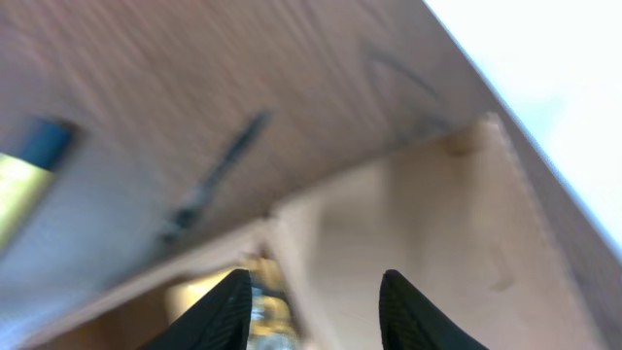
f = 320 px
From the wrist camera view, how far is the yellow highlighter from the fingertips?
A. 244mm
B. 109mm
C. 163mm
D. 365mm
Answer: A
